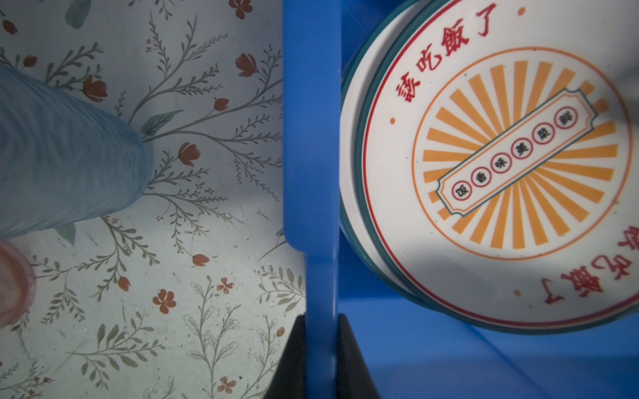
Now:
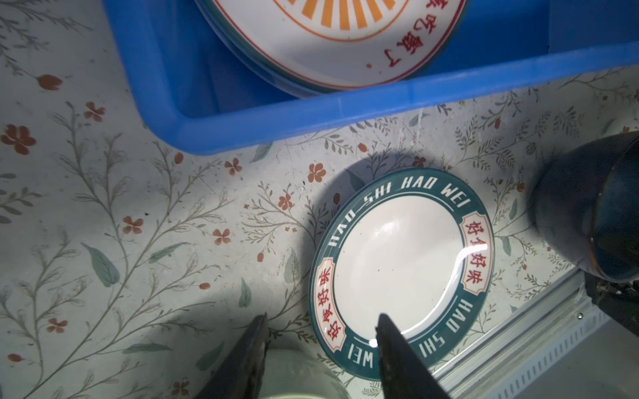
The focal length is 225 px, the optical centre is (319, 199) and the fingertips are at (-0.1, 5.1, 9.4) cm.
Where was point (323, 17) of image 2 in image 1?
[474, 233]
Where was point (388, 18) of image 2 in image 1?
[556, 244]
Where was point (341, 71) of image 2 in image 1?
[479, 294]
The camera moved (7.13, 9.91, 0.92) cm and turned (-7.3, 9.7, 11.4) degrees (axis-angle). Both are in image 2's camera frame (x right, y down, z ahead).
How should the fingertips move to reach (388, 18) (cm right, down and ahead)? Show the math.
In image 1: (556, 244)
Lens distortion: small, but non-square pixels can throw off triangulation
Depth ~ 16.2 cm
Right of the camera ~ 5.0 cm
Down from the camera ~ -12.2 cm
From the fingertips = (right, down, depth) - fingertips = (5.0, -12.2, 16.2) - (-0.1, 5.1, 9.4) = (5.1, -17.3, 6.8) cm
Between the fingers? no
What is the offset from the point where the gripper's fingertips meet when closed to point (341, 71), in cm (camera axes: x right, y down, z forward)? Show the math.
In image 1: (479, 294)
Lens distortion: small, but non-square pixels can throw off triangulation
Depth ~ 15.2 cm
Right of the camera ~ 1.5 cm
Down from the camera ~ -8.1 cm
From the fingertips = (right, down, depth) - fingertips = (1.5, -8.1, 15.2) - (-0.1, 5.1, 9.4) = (1.6, -13.2, 5.8) cm
Between the fingers? no
